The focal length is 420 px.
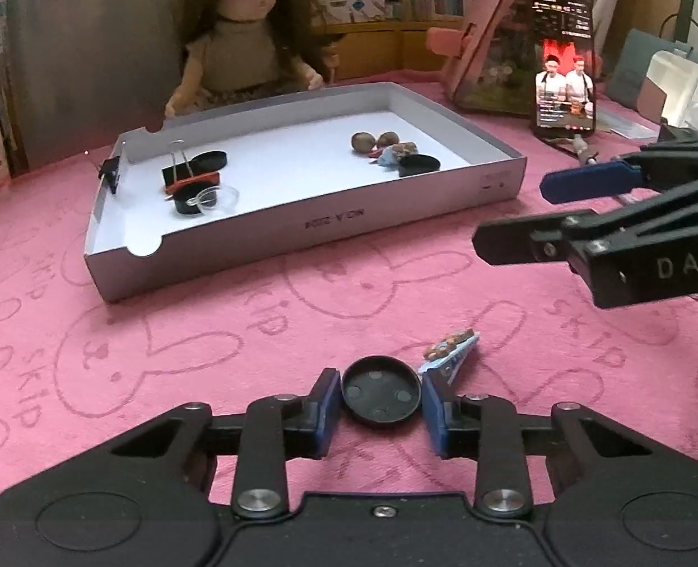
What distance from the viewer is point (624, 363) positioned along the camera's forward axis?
0.578ft

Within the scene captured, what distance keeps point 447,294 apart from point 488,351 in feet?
0.142

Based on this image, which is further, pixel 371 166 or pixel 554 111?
pixel 554 111

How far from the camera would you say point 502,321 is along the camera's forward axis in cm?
20.4

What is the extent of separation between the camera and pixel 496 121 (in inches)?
17.07

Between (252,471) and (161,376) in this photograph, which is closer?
(252,471)

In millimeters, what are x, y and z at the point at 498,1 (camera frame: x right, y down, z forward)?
(155, -307, 358)

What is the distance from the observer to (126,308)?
0.705ft

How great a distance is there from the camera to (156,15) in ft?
1.301

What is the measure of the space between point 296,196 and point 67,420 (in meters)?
0.214

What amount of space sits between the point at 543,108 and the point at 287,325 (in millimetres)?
364

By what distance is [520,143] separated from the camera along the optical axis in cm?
38.8

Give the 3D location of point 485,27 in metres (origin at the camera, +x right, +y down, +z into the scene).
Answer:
(0.145, -0.285, 0.382)

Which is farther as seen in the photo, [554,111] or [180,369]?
[554,111]

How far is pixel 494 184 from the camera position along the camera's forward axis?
0.279m

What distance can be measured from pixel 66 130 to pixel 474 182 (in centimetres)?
48.1

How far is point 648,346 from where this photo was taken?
182mm

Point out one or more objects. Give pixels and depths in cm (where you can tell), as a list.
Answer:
- black round lid (381, 389): 16.4 cm
- clear dish (213, 198)
